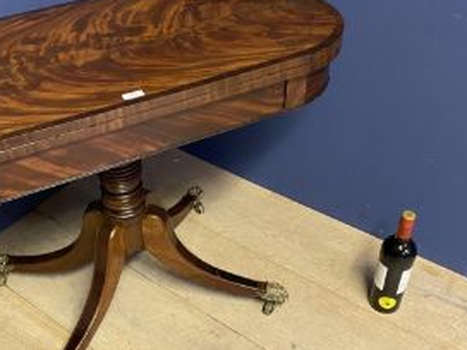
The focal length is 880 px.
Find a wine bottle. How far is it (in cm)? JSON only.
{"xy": [394, 266], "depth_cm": 201.2}
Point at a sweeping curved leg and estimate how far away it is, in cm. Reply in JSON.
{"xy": [90, 313], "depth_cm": 202.5}
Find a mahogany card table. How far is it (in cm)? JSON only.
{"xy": [91, 114], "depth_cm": 153.2}
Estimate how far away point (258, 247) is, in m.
2.292
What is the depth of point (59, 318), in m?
2.135
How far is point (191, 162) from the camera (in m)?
2.583
